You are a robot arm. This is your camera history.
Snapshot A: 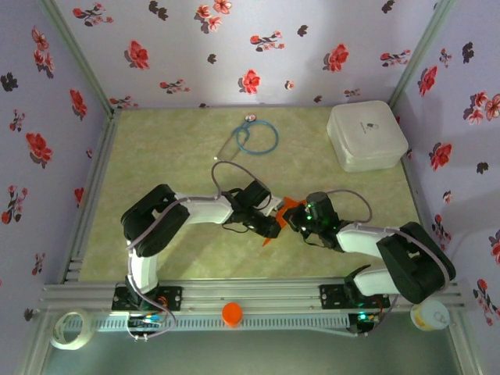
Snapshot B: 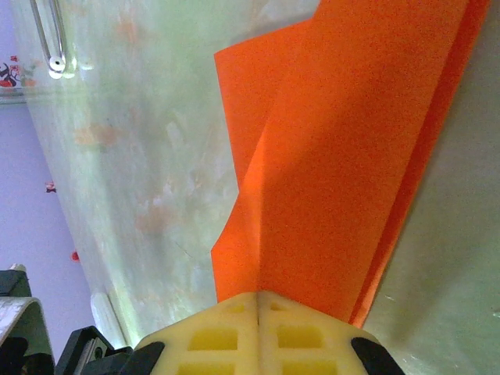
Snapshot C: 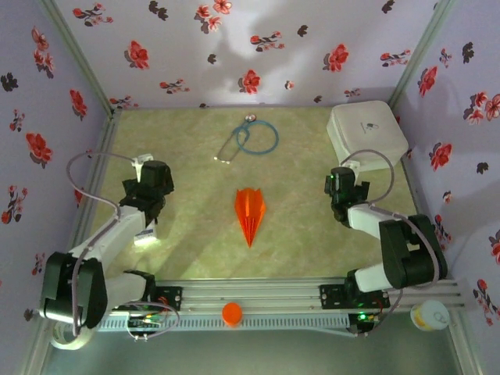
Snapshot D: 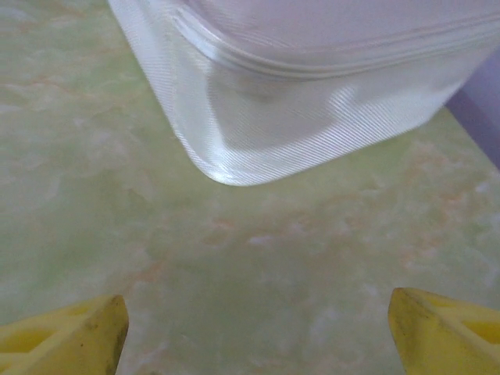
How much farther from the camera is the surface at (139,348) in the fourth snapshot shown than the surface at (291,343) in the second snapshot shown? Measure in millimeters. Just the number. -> 65
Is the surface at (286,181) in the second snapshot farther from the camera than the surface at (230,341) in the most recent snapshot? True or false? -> false
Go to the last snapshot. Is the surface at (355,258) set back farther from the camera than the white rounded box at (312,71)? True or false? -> true
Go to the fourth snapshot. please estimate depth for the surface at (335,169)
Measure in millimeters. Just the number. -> 213
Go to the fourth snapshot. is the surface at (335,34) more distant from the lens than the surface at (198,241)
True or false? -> false
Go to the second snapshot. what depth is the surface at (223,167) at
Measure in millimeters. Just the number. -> 128
